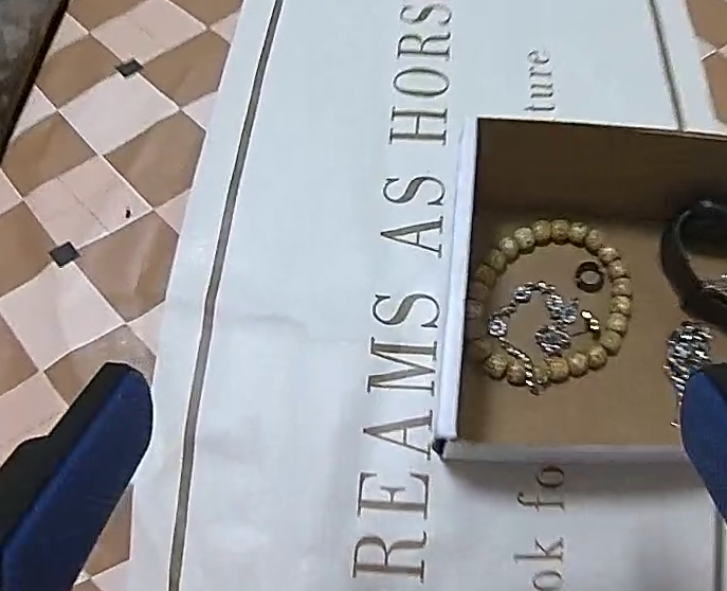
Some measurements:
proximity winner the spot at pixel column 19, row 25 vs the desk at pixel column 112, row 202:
the desk at pixel column 112, row 202
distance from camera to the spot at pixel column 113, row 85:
339 mm
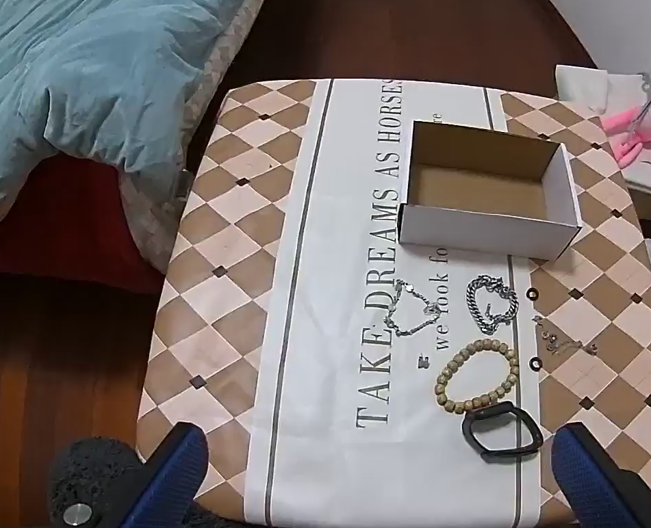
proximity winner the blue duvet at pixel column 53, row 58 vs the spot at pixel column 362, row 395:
the spot at pixel column 362, row 395
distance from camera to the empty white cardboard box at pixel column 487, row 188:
459 mm
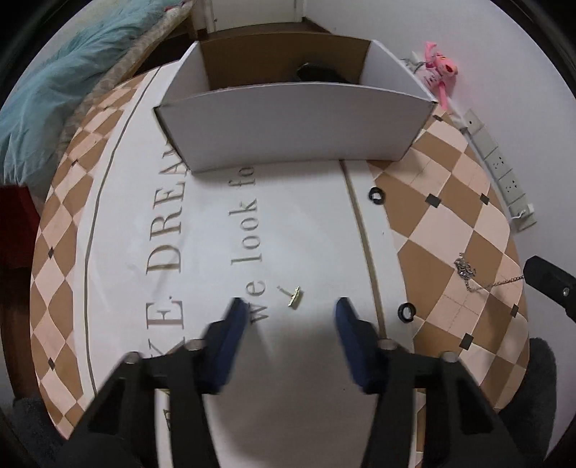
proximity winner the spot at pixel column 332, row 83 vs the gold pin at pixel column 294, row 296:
the spot at pixel column 332, row 83
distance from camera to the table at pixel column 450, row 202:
155 mm
